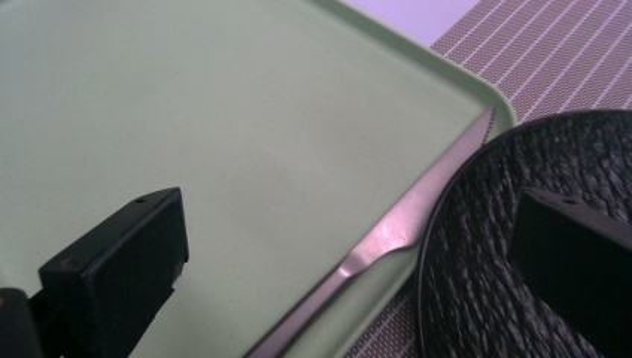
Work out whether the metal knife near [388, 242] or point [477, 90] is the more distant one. point [477, 90]
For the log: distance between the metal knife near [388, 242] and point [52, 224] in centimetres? 18.3 centimeters
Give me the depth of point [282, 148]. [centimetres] 19.1 centimeters
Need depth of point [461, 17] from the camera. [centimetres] 23.2 centimeters
